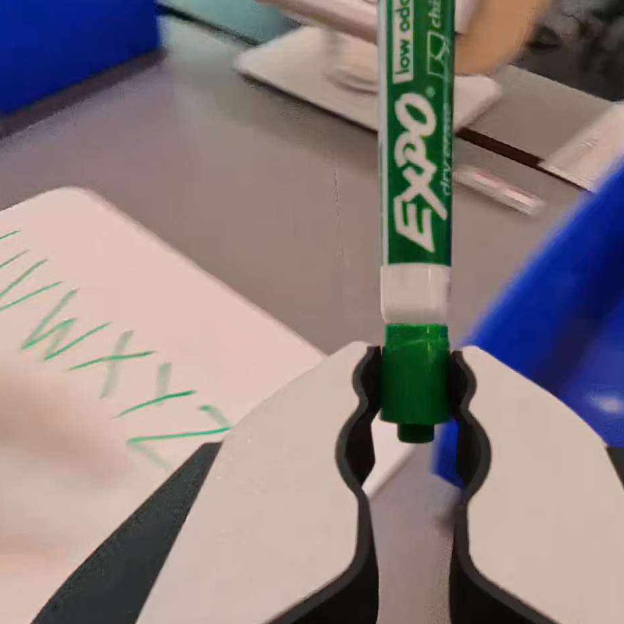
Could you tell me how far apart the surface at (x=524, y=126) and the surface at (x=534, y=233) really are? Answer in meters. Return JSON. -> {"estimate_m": 0.166}
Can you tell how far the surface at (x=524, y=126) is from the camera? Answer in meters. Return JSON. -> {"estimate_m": 0.514}
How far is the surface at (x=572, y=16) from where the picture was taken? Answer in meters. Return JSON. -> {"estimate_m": 2.725}
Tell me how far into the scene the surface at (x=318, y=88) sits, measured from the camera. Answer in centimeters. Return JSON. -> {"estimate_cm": 54.8}
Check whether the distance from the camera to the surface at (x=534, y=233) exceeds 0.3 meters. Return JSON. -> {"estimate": true}
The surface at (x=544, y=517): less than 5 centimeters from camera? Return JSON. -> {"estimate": false}
